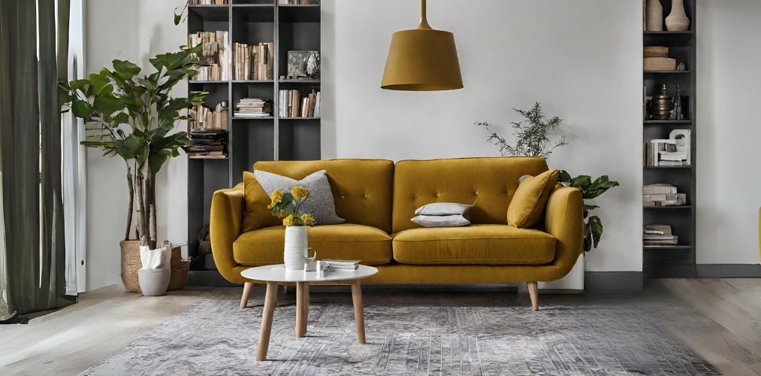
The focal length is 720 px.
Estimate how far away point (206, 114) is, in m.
5.43
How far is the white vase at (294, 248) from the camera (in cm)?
336.9
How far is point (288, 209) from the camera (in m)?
3.37
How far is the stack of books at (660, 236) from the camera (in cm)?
565.2
